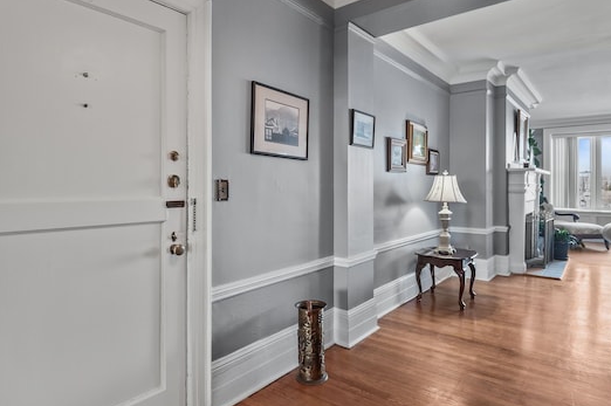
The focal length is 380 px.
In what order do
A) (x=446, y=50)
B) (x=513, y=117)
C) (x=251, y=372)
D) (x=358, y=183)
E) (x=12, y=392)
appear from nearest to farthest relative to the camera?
(x=12, y=392), (x=251, y=372), (x=358, y=183), (x=446, y=50), (x=513, y=117)

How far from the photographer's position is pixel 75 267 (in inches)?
61.2

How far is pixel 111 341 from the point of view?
167cm

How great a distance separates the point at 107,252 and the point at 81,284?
15cm

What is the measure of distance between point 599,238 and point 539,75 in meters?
4.03

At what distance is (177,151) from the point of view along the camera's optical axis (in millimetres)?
1838

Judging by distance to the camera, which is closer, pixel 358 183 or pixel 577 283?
pixel 358 183

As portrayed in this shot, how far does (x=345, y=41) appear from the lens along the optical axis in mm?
2689

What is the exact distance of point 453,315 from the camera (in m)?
3.36

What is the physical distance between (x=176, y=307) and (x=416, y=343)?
1.77 metres

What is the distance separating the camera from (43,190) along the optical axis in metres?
1.47

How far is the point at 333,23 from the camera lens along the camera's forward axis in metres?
2.74

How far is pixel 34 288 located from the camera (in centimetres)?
146

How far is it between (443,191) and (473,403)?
6.73 ft

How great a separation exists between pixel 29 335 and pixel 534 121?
8.89 m

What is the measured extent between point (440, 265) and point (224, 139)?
249 cm

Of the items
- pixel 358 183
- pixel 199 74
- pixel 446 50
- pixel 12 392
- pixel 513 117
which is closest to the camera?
pixel 12 392

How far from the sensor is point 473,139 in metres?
4.58

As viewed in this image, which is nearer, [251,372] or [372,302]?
[251,372]

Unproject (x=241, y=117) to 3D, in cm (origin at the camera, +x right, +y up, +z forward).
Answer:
(-35, 47, 211)

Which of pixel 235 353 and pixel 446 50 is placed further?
pixel 446 50

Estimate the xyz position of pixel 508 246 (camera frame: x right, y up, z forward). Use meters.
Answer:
(2.65, -0.56, 4.91)

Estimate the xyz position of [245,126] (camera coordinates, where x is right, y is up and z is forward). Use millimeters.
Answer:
(-330, 422, 2135)
